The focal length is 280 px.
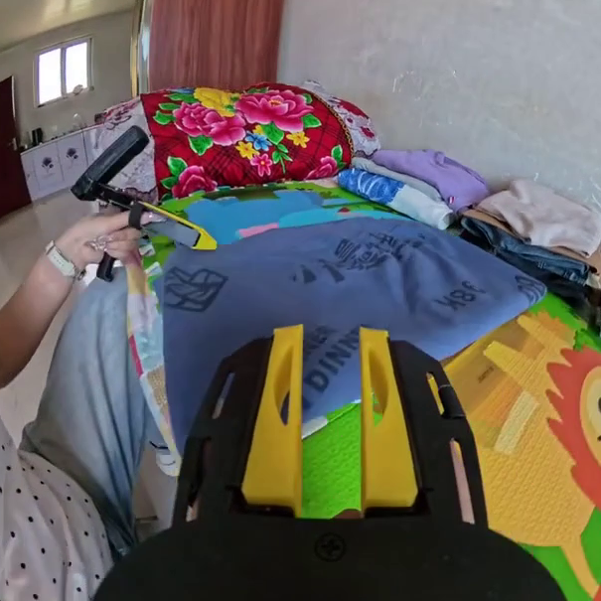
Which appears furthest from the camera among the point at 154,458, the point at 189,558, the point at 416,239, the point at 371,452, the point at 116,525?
the point at 154,458

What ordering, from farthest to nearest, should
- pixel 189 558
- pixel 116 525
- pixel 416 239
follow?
pixel 416 239
pixel 116 525
pixel 189 558

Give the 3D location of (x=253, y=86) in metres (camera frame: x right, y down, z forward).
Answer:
(-0.211, -0.892, 0.990)

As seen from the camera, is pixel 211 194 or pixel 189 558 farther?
pixel 211 194

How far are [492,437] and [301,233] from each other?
1.380ft

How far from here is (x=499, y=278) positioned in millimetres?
390

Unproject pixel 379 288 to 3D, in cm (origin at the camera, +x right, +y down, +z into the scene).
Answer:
(10.6, -1.8, 36.7)

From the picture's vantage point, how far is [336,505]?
165 mm

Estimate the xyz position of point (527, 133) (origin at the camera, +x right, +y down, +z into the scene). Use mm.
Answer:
(652, -526, 582)

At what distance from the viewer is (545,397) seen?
9.18 inches

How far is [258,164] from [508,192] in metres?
0.686

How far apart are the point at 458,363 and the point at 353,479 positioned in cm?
18.5

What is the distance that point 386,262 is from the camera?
0.425 meters

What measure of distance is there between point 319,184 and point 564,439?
2.849 feet

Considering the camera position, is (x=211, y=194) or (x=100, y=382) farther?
(x=211, y=194)

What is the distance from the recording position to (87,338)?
14.30 inches

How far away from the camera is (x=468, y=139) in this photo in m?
0.750

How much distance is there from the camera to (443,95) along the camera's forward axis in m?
0.751

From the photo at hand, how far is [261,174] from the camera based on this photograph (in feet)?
2.528

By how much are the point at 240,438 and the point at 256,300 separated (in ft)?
0.843

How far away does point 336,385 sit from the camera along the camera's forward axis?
0.726ft

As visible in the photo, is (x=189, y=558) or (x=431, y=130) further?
(x=431, y=130)

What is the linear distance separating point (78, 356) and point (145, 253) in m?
0.217
